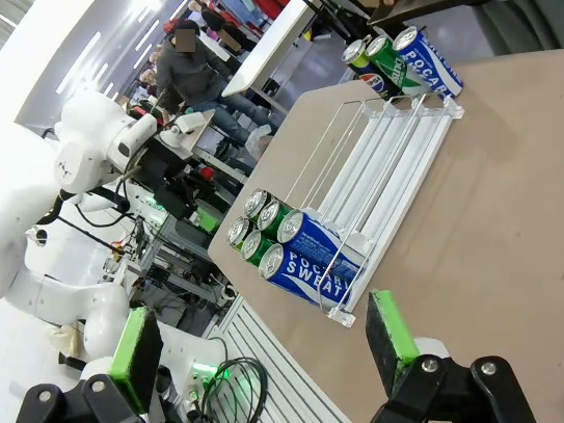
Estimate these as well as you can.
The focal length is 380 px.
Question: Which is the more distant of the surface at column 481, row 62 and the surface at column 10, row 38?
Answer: the surface at column 10, row 38

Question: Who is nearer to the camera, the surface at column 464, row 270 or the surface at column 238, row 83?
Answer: the surface at column 464, row 270

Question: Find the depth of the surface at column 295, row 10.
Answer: 6.9ft

